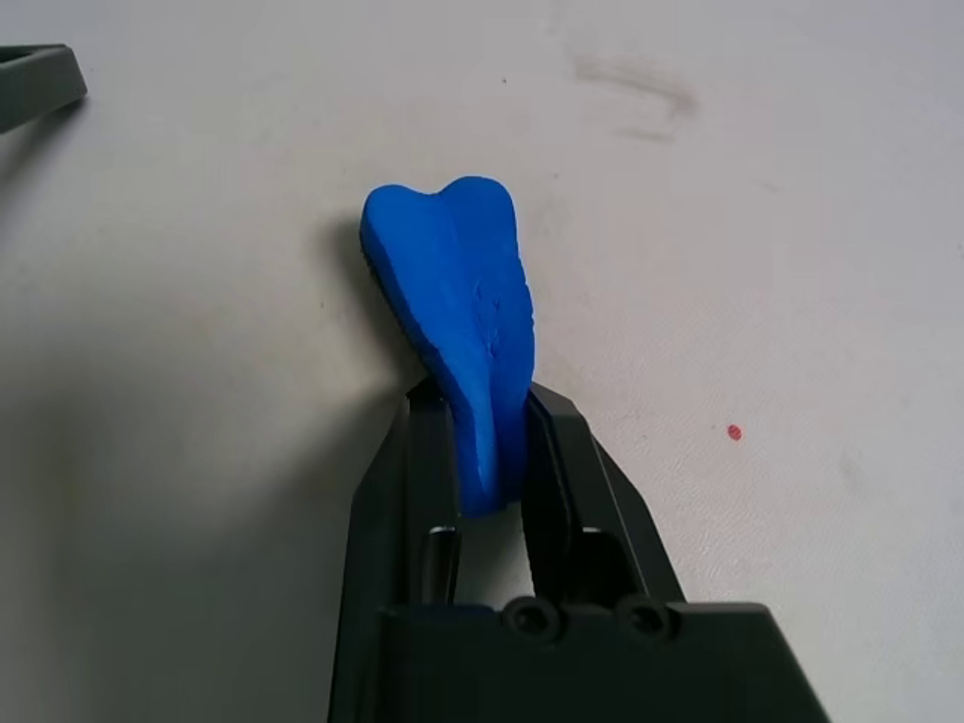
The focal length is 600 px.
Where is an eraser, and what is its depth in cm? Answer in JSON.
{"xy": [461, 317], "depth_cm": 12.5}
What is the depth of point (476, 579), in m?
0.137
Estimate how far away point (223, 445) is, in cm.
13.9
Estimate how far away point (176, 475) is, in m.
0.136
